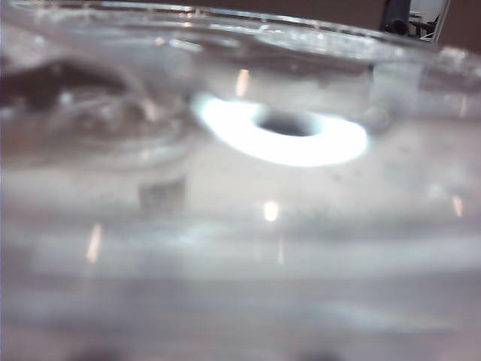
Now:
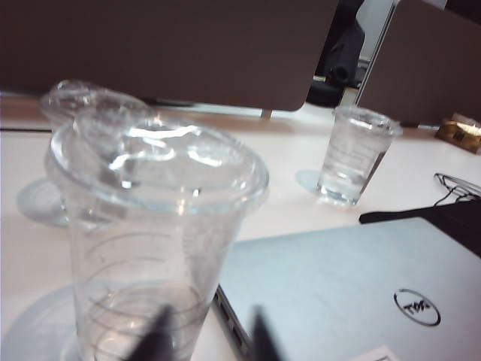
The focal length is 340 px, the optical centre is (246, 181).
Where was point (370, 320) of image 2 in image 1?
out of view
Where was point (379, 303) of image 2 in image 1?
out of view
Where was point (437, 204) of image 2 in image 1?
out of view
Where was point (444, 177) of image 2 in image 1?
out of view
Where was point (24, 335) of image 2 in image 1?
out of view
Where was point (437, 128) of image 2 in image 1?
out of view
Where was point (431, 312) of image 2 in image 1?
out of view
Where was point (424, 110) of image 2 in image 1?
out of view
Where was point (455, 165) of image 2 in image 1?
out of view
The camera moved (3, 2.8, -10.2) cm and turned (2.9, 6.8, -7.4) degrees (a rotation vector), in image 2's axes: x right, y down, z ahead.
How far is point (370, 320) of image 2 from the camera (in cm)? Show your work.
Match in image 1: out of view, so can't triangulate
Depth ≈ 27.5 cm
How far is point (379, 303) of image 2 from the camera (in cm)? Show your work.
Match in image 1: out of view, so can't triangulate
Depth ≈ 29.4 cm
